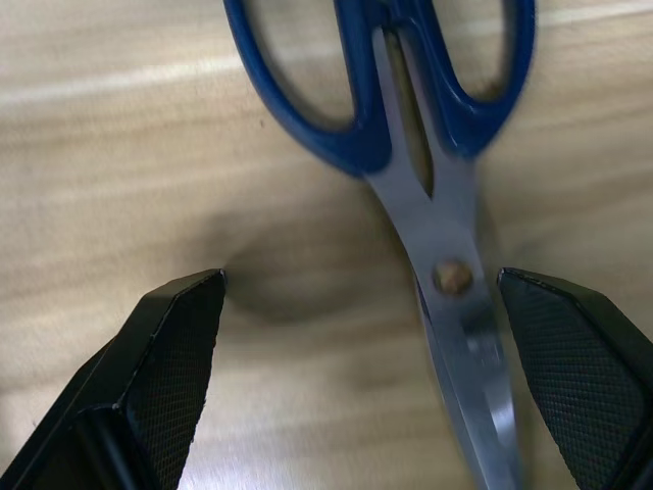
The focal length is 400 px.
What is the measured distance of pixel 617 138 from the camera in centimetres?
11.2

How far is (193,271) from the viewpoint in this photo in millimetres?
105

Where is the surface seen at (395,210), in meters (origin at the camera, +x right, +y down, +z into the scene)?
(0.017, -0.009, 0.100)

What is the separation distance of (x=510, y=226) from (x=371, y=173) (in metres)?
0.04

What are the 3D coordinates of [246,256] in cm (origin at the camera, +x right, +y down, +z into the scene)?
(-2.1, 0.3, 10.6)

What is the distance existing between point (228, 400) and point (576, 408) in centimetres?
7.8

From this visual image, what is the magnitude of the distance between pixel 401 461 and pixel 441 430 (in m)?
0.01

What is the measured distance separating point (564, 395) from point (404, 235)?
47 mm

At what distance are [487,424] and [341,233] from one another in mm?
59

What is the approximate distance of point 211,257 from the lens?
0.346ft

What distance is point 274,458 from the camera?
10.3 centimetres

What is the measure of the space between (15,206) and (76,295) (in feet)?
0.09

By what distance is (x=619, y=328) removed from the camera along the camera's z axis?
0.07 meters

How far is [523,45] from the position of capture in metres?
0.11

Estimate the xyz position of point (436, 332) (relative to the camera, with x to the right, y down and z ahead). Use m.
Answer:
(0.027, 0.021, 0.098)

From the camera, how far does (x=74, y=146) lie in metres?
0.10

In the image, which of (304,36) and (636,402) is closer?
(636,402)

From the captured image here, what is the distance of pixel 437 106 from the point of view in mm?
102

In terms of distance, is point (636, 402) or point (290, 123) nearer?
point (636, 402)

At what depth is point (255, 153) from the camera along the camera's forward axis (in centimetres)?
10.7

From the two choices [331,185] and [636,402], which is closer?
[636,402]
